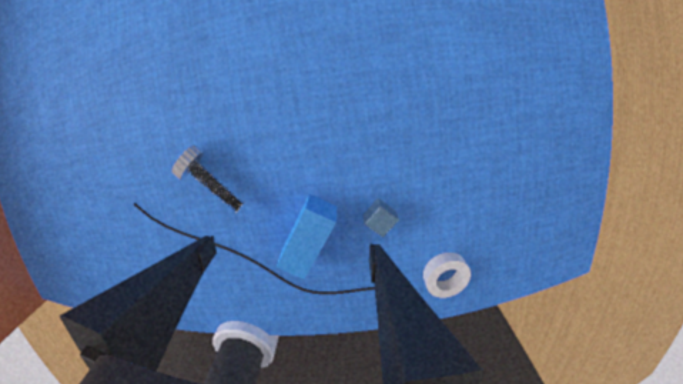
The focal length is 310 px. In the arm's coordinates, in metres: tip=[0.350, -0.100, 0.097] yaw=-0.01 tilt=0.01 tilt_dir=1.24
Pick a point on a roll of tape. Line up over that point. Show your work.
Roll of tape: pixel (451, 283)
Where the gripper would land: (314, 170)
Error right in the image ≈ 0.162 m
Error up in the image ≈ -0.142 m
Image right, in the arm's axes = (cos(yaw), sin(yaw)) = (cos(-0.01), sin(-0.01)) = (1.000, -0.010)
Image up, in the arm's axes = (-sin(yaw), cos(yaw)) = (0.010, 1.000)
Move = error right × image right + error up × image up = 0.162 × (1.000, -0.010) + (-0.142) × (0.010, 1.000) = (0.161, -0.144) m
Goal = tip + move = (0.350, -0.100) + (0.161, -0.144) = (0.511, -0.244) m
Distance to move = √(0.161² + (-0.144)²) = 0.216 m
Lined up already (within 0.02 m)? 0.216 ≥ 0.02, so no
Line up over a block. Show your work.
Block: pixel (307, 236)
Where the gripper would land: (314, 170)
Error right in the image ≈ -0.004 m
Error up in the image ≈ -0.055 m
Image right, in the arm's axes = (cos(yaw), sin(yaw)) = (cos(-0.01), sin(-0.01)) = (1.000, -0.010)
Image up, in the arm's axes = (-sin(yaw), cos(yaw)) = (0.010, 1.000)
Move = error right × image right + error up × image up = -0.004 × (1.000, -0.010) + (-0.055) × (0.010, 1.000) = (-0.005, -0.055) m
Goal = tip + move = (0.350, -0.100) + (-0.005, -0.055) = (0.345, -0.155) m
Distance to move = √((-0.005)² + (-0.055)²) = 0.055 m
Lined up already (within 0.02 m)? 0.055 ≥ 0.02, so no
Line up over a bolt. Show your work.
Bolt: pixel (203, 176)
Where the gripper would land: (314, 170)
Error right in the image ≈ -0.113 m
Error up in the image ≈ -0.002 m
Image right, in the arm's axes = (cos(yaw), sin(yaw)) = (cos(-0.01), sin(-0.01)) = (1.000, -0.010)
Image up, in the arm's axes = (-sin(yaw), cos(yaw)) = (0.010, 1.000)
Move = error right × image right + error up × image up = -0.113 × (1.000, -0.010) + (-0.002) × (0.010, 1.000) = (-0.113, -0.001) m
Goal = tip + move = (0.350, -0.100) + (-0.113, -0.001) = (0.237, -0.101) m
Distance to move = √((-0.113)² + (-0.001)²) = 0.113 m
Lined up already (within 0.02 m)? 0.113 ≥ 0.02, so no
